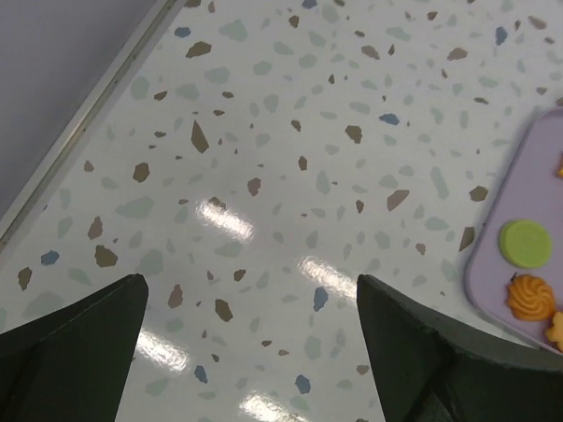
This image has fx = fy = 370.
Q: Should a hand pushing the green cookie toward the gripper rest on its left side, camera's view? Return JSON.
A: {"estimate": "no"}
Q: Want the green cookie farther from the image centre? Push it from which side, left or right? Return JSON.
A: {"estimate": "left"}
